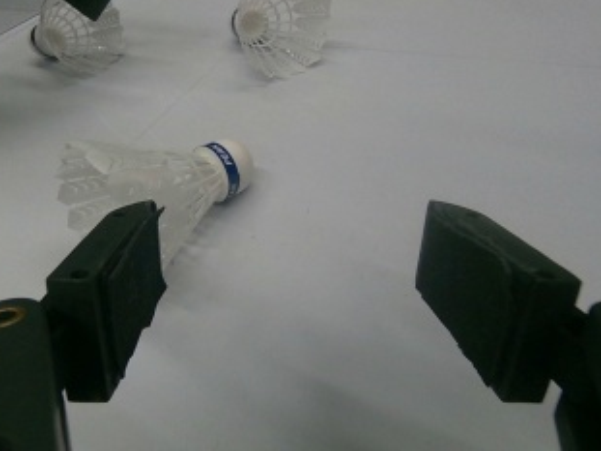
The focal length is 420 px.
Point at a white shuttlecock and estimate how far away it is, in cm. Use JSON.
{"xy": [281, 16], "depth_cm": 27.5}
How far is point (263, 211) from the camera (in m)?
0.186
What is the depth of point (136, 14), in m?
0.384
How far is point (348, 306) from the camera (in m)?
0.148
